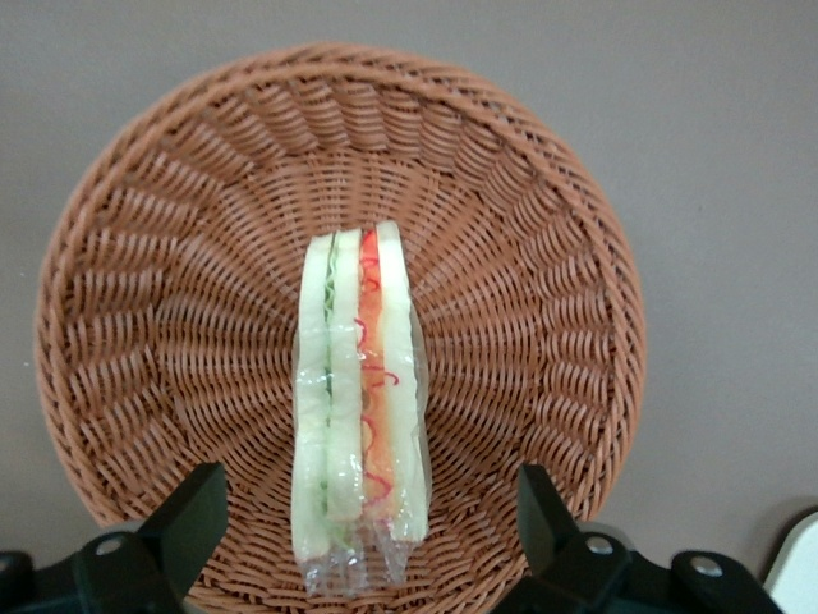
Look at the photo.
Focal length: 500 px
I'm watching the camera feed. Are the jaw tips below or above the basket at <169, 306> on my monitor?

below

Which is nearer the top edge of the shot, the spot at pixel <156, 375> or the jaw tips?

the spot at pixel <156, 375>

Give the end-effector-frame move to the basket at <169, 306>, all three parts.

left 123 millimeters, up 37 millimeters and forward 122 millimeters

